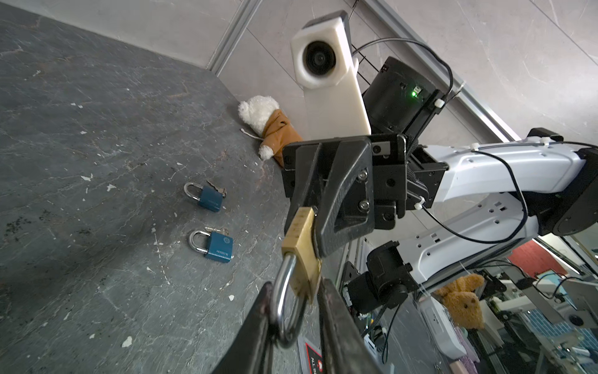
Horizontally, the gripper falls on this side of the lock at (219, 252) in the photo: right
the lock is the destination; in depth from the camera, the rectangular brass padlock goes farther
